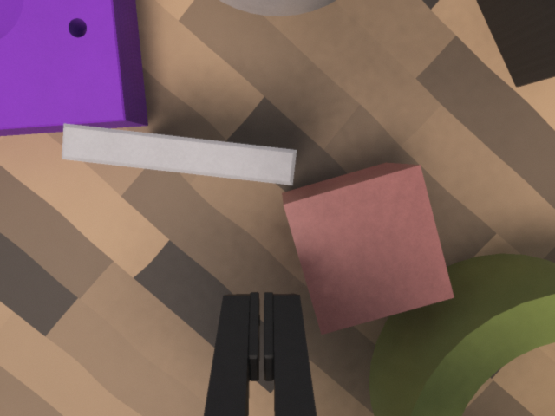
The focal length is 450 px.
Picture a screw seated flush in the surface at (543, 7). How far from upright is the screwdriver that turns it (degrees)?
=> 90°
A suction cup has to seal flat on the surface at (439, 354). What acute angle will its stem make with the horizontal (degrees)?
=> 0°
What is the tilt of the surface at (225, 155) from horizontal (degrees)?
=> 0°
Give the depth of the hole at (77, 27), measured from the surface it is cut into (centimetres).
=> 1.0 cm
